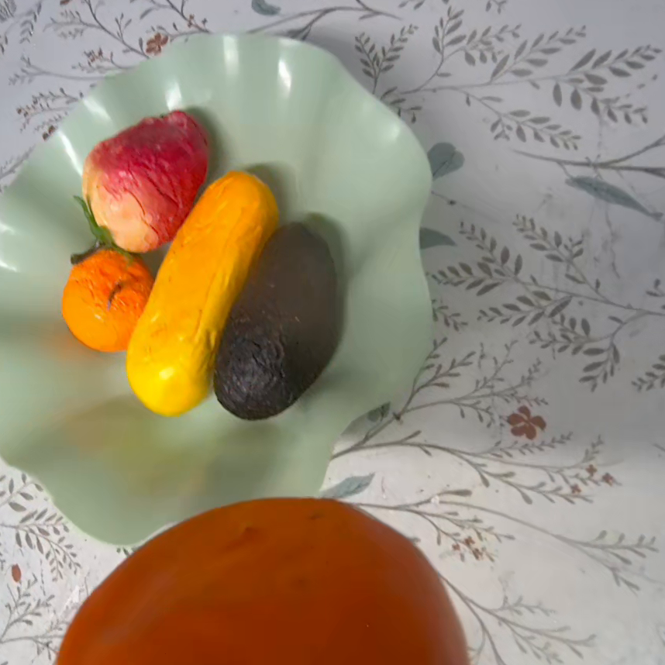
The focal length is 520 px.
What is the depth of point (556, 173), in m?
0.26
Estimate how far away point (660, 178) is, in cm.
24.1
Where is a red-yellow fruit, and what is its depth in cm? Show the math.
Position in the image: (144, 180)
Edge pixels: (93, 215), (209, 151)
Apparent size = √((209 - 93)² + (215 - 151)²) = 132 px
Physical size ≈ 6.3 cm
Distance = focal length · physical size / apparent size = 520 · 6.3 / 132 = 24.8 cm
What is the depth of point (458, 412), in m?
0.25
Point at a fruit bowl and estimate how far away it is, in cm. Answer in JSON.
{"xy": [74, 440], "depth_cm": 25.4}
